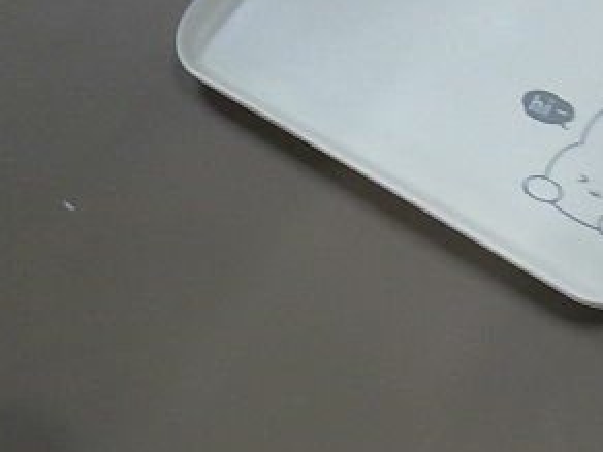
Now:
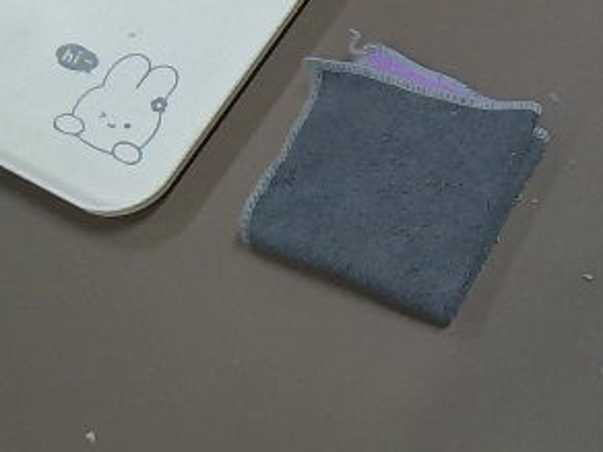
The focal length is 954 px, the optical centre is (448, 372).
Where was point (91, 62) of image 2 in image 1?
[566, 114]
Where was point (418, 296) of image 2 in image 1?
out of view
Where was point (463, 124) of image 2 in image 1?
out of view
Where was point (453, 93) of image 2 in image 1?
out of view
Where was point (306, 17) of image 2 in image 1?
out of view
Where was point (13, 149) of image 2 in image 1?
[476, 215]
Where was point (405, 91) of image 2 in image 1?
out of view
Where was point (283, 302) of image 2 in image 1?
out of view
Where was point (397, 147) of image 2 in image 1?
out of view
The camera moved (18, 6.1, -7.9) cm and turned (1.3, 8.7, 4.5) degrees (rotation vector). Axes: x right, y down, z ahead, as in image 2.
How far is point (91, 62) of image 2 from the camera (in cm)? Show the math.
Match in image 1: (566, 114)
Lens distortion: small
With the camera's turn undone = (566, 114) rotated by (-1.3, -8.7, -4.5) degrees = (401, 136)
Disparity in x = 401 - 91 = 310 px
Pixels from centre = 401 - 448 = -47 px
Depth = (focal length · move right - pixels from centre · move ahead) / disparity = (954 · 18 - (-47) · (-7.9)) / 310 = (17172 - 371.3) / 310 = 16800.7 / 310 = 54.2 cm
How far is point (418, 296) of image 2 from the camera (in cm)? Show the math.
Match in image 1: out of view, so can't triangulate
Depth by eye ≈ 46.5 cm
